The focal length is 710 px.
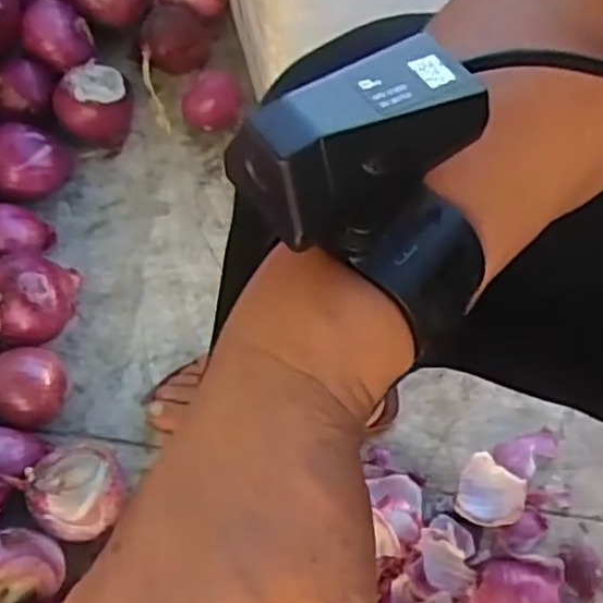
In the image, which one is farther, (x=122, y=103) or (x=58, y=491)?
(x=122, y=103)

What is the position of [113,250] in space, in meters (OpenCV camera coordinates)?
(-0.210, -0.056, 0.808)

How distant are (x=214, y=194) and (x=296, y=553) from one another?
2.290 ft

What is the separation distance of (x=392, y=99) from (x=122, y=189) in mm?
705

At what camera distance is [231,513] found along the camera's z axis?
0.570 ft

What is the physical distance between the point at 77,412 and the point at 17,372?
82 millimetres

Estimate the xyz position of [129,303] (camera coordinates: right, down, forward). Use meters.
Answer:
(-0.188, 0.003, 0.781)

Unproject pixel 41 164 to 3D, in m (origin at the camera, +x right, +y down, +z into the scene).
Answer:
(-0.277, -0.145, 0.780)

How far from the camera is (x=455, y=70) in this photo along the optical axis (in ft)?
0.651

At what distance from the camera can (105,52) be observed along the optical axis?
0.886 m

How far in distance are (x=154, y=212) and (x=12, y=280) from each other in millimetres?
198

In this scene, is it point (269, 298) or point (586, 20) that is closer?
point (269, 298)

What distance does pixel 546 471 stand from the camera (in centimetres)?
70.7

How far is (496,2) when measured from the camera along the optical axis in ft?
0.823

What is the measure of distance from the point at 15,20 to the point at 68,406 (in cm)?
42.4

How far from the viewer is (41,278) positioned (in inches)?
28.06

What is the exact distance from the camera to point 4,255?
28.65 inches

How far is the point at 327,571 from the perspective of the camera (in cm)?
17.3

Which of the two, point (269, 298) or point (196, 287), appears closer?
point (269, 298)

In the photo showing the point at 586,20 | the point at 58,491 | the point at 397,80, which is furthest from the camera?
the point at 58,491

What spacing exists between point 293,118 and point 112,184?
712mm

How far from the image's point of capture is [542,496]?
2.295ft

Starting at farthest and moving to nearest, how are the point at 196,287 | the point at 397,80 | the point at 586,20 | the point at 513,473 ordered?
the point at 196,287 > the point at 513,473 > the point at 586,20 > the point at 397,80
